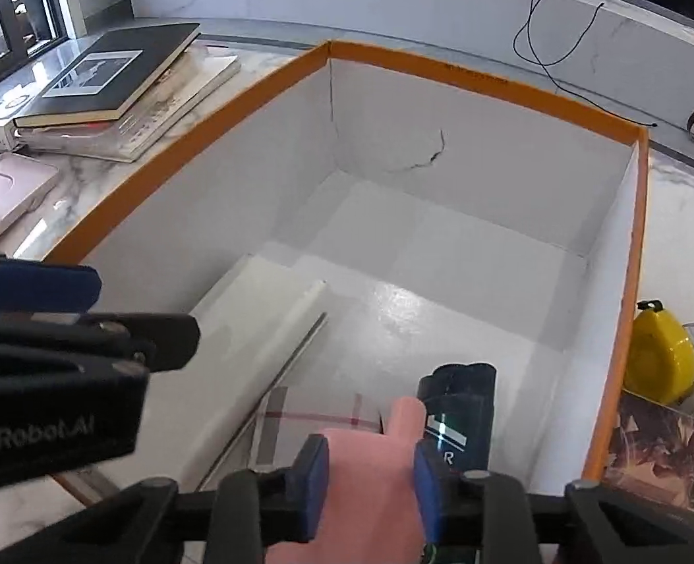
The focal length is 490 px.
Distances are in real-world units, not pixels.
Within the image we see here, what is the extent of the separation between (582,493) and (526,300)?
23.5 cm

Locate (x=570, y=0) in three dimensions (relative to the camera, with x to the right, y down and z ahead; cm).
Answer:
(67.1, -90.3, 124.9)

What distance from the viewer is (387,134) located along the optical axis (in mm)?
344

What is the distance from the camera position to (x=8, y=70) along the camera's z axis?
1.875 metres

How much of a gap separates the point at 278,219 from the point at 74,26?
2487 mm

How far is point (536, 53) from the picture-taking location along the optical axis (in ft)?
4.687

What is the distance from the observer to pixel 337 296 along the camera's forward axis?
31.1 cm

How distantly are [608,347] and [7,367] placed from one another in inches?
6.84

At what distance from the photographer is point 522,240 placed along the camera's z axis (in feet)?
1.107

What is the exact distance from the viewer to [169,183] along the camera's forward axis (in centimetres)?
23.4

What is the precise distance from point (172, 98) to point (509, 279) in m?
0.393

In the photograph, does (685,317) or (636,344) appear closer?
(636,344)

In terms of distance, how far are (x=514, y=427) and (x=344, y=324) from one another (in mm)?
116

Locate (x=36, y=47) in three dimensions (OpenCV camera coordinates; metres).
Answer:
(-1.650, -1.289, 2.033)

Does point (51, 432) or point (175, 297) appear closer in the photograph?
point (51, 432)

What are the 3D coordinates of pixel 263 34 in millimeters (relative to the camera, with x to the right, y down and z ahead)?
(-330, -969, 1740)

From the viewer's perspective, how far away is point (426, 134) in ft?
1.080

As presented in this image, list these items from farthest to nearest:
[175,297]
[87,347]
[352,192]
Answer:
[352,192] > [175,297] > [87,347]

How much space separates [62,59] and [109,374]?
2.488 metres

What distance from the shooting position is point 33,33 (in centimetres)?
208.3

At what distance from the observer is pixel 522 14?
1362 millimetres

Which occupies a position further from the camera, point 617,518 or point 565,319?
point 565,319

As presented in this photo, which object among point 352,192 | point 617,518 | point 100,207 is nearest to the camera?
point 617,518
